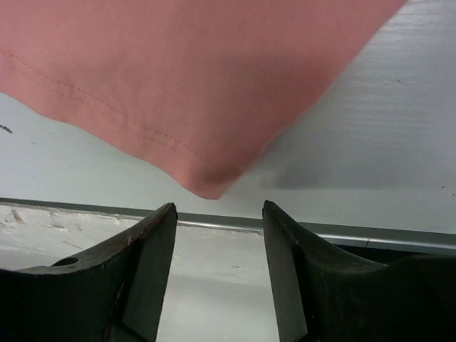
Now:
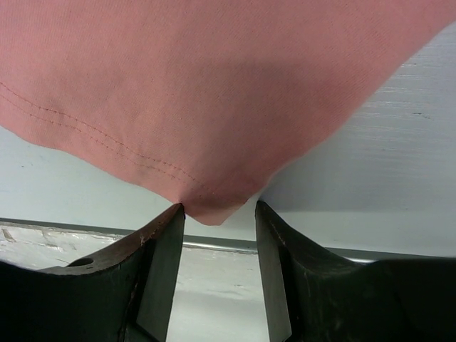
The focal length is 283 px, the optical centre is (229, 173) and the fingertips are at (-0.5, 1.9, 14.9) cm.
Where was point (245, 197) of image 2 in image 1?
[241, 168]
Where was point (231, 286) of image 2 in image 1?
[229, 268]
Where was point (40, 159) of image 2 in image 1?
[51, 135]
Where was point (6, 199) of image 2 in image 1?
[16, 178]
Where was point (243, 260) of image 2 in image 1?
[241, 239]
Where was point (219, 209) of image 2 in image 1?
[216, 182]
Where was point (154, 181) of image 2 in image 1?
[155, 154]
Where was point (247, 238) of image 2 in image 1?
[245, 215]
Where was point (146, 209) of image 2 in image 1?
[148, 184]
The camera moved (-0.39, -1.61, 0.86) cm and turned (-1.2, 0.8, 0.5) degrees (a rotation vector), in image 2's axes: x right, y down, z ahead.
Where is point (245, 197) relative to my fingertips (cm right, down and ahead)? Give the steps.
Same point in image 1: (241, 168)
Lens distortion: small
Corrected for the turn = (241, 168) rotated by (1.2, -0.8, -0.5) degrees = (237, 162)
Parallax in y = 162 − 197 = -35 px
Pixels from centre = 162 − 173 = -11 px
Depth = (focal length × move down − pixels from centre × move ahead) / parallax = (283 × (-1.61) − (-11) × 0.86) / (-35) = (-455.63 − (-9.46)) / (-35) = -446.17 / (-35) = 12.7 cm
Right of the camera = (x − centre x) × depth / focal length = (245 − 229) × 12.7 / 283 = 0.7 cm
Down from the camera = (y − centre y) × depth / focal length = (197 − 173) × 12.7 / 283 = 1.1 cm
From the fingertips = (right, down, depth) − fingertips = (0.7, 1.1, 12.7) − (-0.5, 1.9, 14.9) = (1.2, -0.8, -2.2) cm
Would the fingertips close on that exact spot? no
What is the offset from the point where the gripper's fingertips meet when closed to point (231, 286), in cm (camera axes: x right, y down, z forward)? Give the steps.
Same point in image 1: (229, 268)
Lens distortion: small
Corrected for the turn = (229, 268) rotated by (1.2, -0.8, -0.5) degrees = (226, 261)
Parallax in y = 261 − 286 = -25 px
Pixels from centre = 261 − 173 = 88 px
Depth = (focal length × move down − pixels from centre × move ahead) / parallax = (283 × (-1.61) − 88 × 0.86) / (-25) = (-455.63 − 75.68) / (-25) = -531.31 / (-25) = 21.3 cm
Right of the camera = (x − centre x) × depth / focal length = (231 − 229) × 21.3 / 283 = 0.2 cm
Down from the camera = (y − centre y) × depth / focal length = (286 − 173) × 21.3 / 283 = 8.5 cm
From the fingertips = (right, down, depth) − fingertips = (0.2, 8.5, 21.3) − (-0.5, 1.9, 14.9) = (0.7, 6.6, 6.4) cm
Would the fingertips close on that exact spot? no
